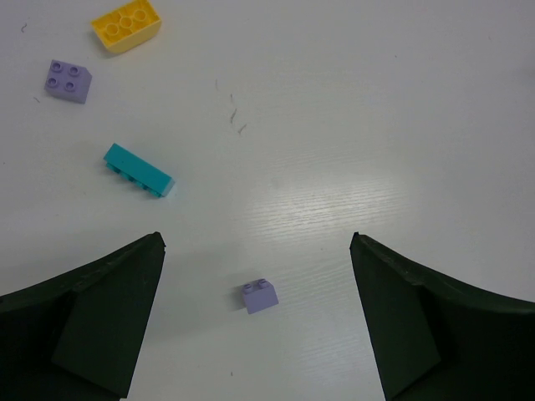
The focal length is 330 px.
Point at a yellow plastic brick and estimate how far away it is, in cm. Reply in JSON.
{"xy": [121, 29], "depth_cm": 33.4}
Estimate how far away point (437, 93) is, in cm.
41.3
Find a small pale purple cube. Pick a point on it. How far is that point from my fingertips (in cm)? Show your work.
Where the fingertips would meet: pixel (255, 241), depth ≈ 14.9 cm
Small pale purple cube: pixel (68, 83), depth ≈ 31.6 cm
Ahead = object depth − fingertip depth = 31.6 − 14.9 = 16.7 cm
Right of the fingertips ≈ -19.1 cm
Down from the fingertips ≈ -13.3 cm
Total distance = √(ahead² + right² + down²) = √(16.7² + (-19.1)² + (-13.3)²) = 28.6 cm
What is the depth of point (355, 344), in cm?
36.3
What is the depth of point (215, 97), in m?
0.362
